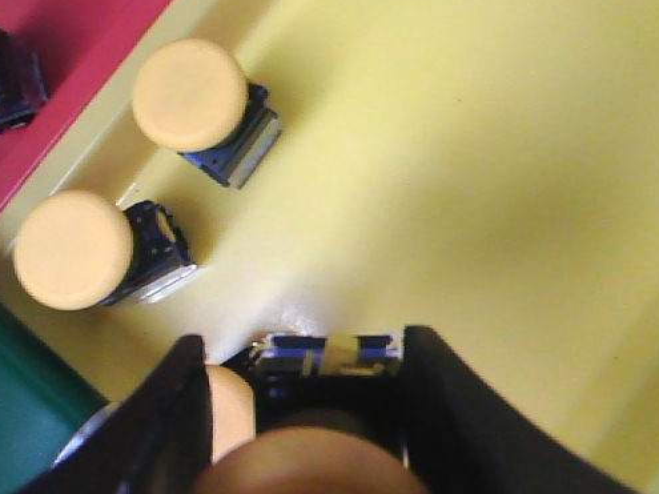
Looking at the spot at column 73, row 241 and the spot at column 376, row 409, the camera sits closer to the spot at column 376, row 409.
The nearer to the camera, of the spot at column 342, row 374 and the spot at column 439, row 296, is the spot at column 342, row 374.
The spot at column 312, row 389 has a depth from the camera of 11.1 centimeters.
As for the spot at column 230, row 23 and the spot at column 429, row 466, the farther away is the spot at column 230, row 23.
